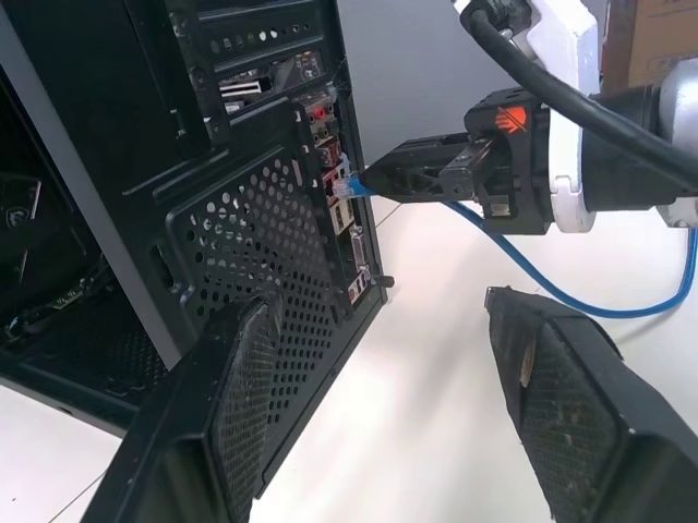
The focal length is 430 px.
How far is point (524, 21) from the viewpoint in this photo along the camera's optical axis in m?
0.145

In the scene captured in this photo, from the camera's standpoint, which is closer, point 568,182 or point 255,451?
point 255,451

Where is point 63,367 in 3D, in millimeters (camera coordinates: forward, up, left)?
(372, -92, 250)

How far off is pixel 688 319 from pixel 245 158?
12.22 inches

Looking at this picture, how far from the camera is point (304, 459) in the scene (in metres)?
0.259

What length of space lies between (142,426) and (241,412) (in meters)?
0.016

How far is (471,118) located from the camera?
0.598 feet

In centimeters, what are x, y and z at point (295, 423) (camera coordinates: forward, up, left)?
(27.0, -10.1, 3.4)

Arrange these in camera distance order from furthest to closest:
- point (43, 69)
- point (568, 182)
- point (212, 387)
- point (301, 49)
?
1. point (301, 49)
2. point (568, 182)
3. point (43, 69)
4. point (212, 387)

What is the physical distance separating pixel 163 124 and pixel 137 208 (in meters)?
0.036

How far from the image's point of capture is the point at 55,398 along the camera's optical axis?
341mm

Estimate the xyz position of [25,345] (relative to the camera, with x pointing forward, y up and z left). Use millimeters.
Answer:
(409, -80, 312)

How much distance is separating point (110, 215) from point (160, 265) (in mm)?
30

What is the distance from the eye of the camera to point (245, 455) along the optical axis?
7.3 centimetres

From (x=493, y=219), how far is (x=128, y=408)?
28.9cm

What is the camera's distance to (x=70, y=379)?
356 millimetres

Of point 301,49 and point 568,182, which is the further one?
point 301,49

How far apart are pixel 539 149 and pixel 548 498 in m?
0.136

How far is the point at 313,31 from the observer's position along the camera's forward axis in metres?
0.251

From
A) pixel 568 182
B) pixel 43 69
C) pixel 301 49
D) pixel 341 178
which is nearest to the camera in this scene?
pixel 43 69

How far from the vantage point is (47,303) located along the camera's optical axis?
1.438 ft

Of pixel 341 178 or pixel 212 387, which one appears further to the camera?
pixel 341 178

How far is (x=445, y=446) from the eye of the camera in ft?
0.813
